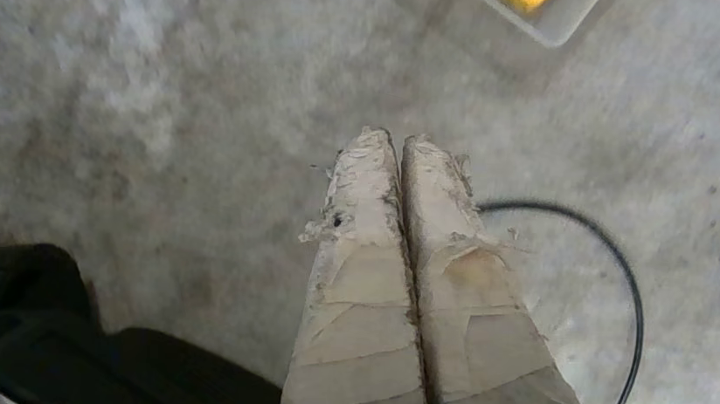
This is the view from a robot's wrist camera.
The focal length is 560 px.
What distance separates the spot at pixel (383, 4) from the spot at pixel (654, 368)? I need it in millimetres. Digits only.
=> 405
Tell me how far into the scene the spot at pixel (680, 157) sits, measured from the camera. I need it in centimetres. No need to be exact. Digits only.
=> 47
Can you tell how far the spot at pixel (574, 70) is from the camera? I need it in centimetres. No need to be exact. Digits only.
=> 46
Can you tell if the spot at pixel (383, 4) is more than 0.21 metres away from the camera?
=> Yes
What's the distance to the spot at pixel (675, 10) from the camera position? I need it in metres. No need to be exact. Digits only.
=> 0.44
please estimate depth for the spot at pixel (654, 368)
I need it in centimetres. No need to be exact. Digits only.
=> 52
